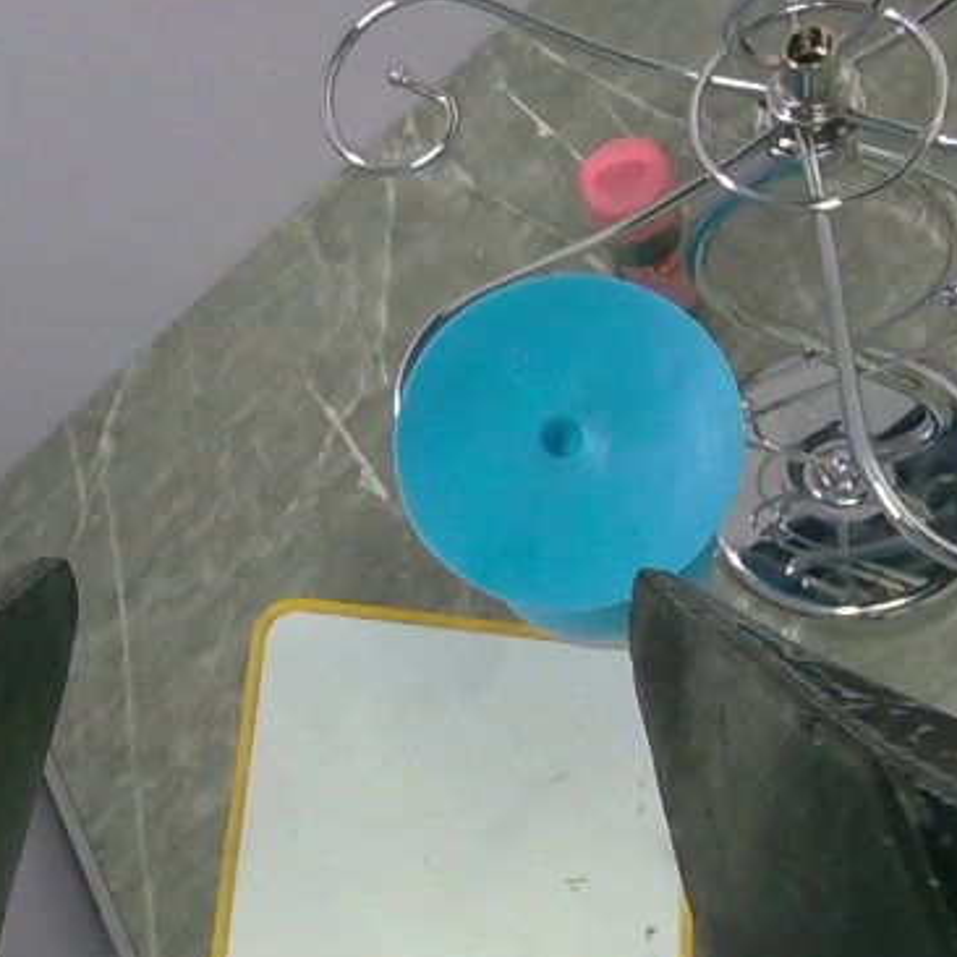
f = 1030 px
The along-axis distance from the fingertips to the small bottle works out to 32.4 cm.
To be in line with the small bottle, the fingertips should slide 11.8 cm to the right.
